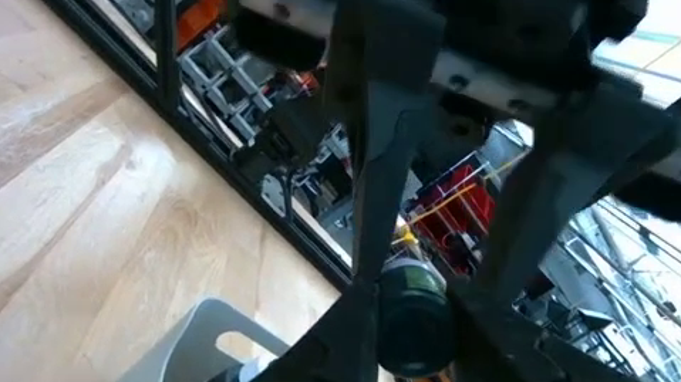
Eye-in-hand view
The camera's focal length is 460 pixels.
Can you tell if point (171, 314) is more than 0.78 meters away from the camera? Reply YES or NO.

NO

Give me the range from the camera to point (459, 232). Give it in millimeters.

4798 millimeters

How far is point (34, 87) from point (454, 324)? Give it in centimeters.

45 centimeters

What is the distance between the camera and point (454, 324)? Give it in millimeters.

88 millimeters

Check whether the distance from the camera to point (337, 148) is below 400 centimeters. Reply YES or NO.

YES

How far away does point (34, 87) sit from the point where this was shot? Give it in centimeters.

42 centimeters

